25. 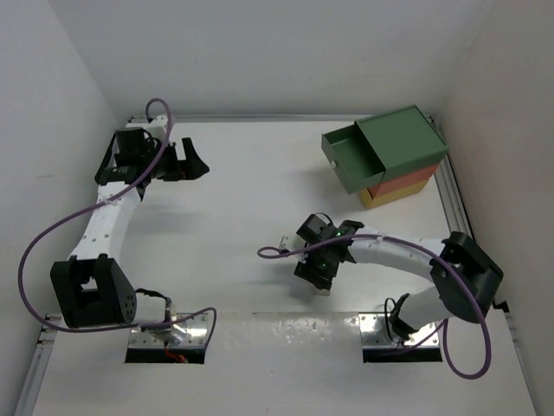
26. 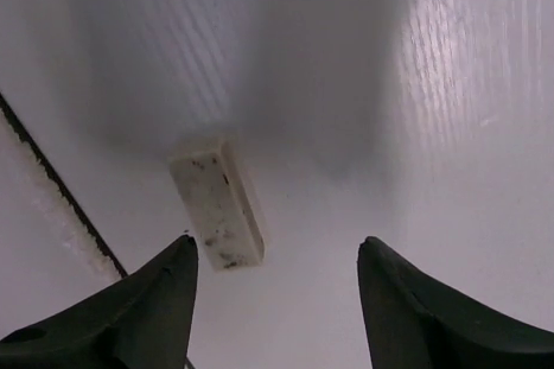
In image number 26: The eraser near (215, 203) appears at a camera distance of 172 mm.
